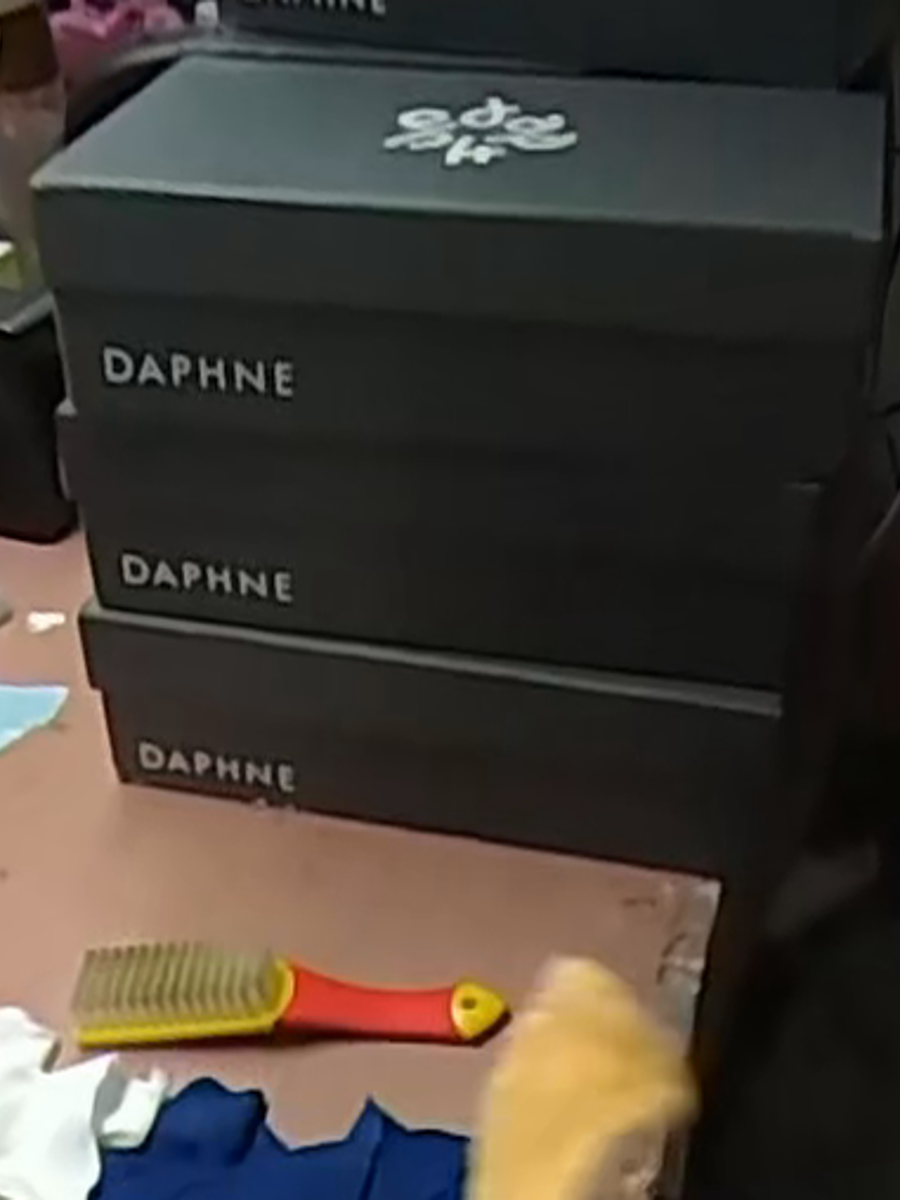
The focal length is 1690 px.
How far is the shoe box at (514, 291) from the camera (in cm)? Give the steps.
Opposite edges: (35, 237), (880, 286)
Actual size parallel to the image plane ≈ 33.8 cm
Size in the image = √((880 − 35)² + (286 − 237)²) = 846 px
Distance from the camera = focal length × actual size / size in the image = 1690 × 33.8 / 846 = 67.5 cm
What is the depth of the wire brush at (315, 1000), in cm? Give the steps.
Opposite edges: (70, 1000), (500, 995)
Actual size parallel to the image plane ≈ 16.2 cm
Size in the image = √((500 − 70)² + (1000 − 995)²) = 430 px
Distance from the camera = focal length × actual size / size in the image = 1690 × 16.2 / 430 = 63.7 cm
